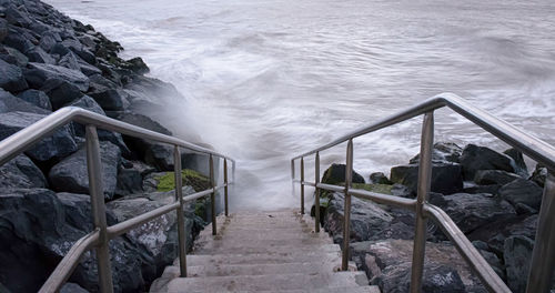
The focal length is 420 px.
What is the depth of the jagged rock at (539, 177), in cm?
518.4
